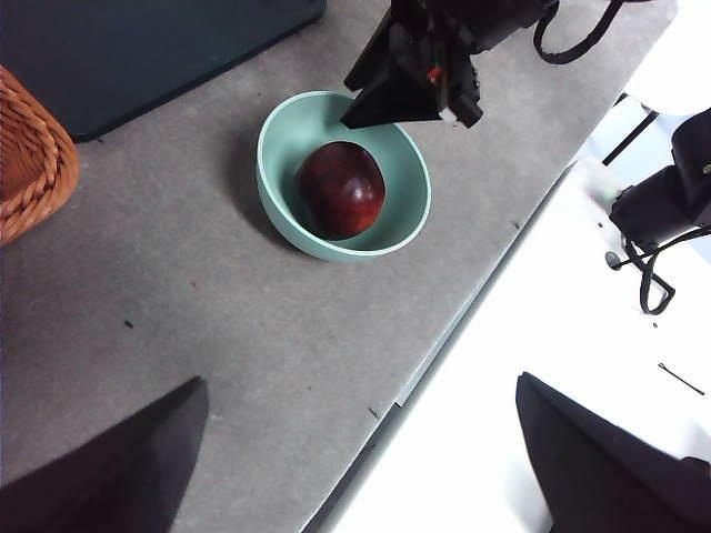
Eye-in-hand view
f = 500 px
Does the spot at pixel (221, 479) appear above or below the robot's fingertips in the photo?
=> In the photo, the spot at pixel (221, 479) is below the robot's fingertips.
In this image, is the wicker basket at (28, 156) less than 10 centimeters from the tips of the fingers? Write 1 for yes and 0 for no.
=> 0
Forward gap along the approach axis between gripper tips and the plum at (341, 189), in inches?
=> 8.2 inches.
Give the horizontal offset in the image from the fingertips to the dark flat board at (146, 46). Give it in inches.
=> 6.1 inches to the left, approximately.
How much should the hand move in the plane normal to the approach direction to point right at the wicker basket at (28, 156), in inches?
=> Move 6.6 inches to the left and 1.4 inches up.
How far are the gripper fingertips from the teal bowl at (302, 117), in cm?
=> Around 26.3 centimeters, I'd say.
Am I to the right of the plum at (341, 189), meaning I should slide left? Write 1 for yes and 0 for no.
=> 1
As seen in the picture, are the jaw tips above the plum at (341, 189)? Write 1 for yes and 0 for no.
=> 0.
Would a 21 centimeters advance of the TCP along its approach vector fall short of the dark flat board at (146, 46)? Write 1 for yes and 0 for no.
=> 1
